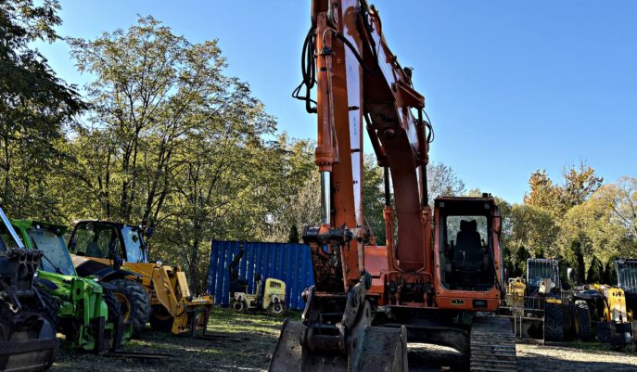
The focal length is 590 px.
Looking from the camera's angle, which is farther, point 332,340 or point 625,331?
point 625,331

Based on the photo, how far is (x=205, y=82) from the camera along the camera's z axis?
23.1 metres

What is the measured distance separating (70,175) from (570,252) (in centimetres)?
2646

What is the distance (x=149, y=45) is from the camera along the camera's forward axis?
21.9m

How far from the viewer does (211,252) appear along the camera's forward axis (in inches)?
905

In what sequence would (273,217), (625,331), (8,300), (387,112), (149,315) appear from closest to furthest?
(8,300) < (387,112) < (149,315) < (625,331) < (273,217)

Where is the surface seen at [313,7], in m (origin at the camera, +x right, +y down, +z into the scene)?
(-0.04, -1.73, 5.74)

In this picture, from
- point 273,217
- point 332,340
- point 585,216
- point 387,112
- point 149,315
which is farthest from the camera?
point 585,216

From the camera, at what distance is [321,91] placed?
5.38 metres

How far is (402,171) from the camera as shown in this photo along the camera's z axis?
31.9 ft

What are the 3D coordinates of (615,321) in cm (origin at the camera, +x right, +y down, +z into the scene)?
(760, 347, 1517)

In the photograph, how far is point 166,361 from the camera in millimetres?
9079

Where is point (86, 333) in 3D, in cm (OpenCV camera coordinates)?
(-345, 220, 878)

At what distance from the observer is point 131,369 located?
27.0 ft

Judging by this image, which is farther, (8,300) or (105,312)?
(105,312)

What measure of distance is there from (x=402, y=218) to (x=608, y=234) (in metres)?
35.2

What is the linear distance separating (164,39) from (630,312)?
1788 cm

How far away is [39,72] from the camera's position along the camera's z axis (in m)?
12.8

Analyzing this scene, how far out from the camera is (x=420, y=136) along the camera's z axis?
31.8 ft

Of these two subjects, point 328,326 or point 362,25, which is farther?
point 362,25

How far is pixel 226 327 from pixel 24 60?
8042 mm

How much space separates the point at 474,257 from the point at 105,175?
14.6m

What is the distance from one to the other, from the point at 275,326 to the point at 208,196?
10.5 metres
